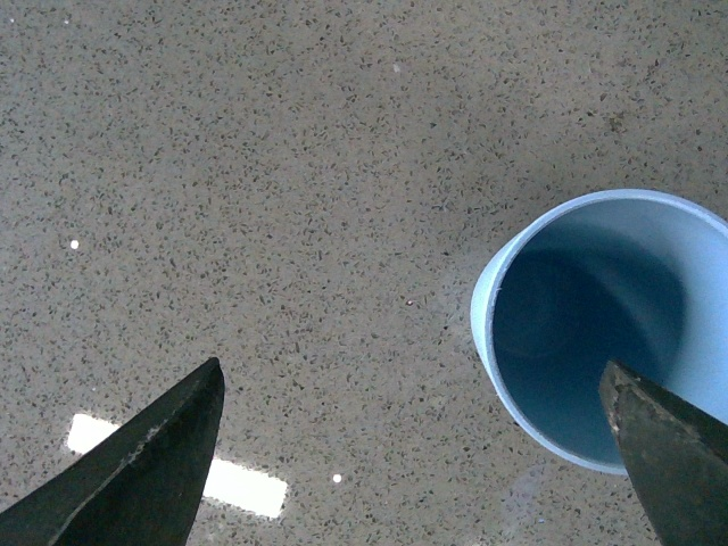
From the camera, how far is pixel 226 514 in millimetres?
234

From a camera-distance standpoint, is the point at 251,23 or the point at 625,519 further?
the point at 251,23

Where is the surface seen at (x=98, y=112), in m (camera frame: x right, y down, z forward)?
(-0.149, -0.094, 0.253)

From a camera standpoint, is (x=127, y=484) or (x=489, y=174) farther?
(x=489, y=174)

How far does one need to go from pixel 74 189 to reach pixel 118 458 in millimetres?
233

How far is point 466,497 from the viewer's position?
0.738ft

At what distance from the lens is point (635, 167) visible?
225 mm

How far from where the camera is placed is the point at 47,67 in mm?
258

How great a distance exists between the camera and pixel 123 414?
0.24 metres

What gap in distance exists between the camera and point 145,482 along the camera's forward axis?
0.07 m

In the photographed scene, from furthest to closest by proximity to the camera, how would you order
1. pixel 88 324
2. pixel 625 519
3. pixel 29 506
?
pixel 88 324, pixel 625 519, pixel 29 506

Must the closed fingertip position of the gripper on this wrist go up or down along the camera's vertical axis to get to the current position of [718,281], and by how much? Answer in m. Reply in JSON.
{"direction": "up", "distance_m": 0.021}

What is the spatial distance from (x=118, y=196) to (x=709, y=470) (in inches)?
10.62

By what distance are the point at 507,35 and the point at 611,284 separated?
0.458 ft

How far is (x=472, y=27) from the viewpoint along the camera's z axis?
0.24 m

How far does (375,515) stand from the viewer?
228 millimetres

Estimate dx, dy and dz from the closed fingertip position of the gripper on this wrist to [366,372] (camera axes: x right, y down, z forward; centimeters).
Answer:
(-0.7, 2.6, 13.0)

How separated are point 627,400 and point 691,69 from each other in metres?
0.22

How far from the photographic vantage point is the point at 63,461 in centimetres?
24.0

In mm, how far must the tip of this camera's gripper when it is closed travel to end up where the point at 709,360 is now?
100

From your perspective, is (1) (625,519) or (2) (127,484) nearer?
(2) (127,484)

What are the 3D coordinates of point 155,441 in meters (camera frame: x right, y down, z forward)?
(-0.034, 0.026, 0.073)

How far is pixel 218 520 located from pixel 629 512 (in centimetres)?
20.5

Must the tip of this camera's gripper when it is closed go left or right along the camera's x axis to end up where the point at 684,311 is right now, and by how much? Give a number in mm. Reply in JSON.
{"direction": "right", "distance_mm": 95}

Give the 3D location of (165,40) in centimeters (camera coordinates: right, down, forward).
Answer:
(-11.1, -13.4, 25.1)

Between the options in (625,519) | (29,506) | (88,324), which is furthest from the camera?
(88,324)

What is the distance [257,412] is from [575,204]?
0.599 feet
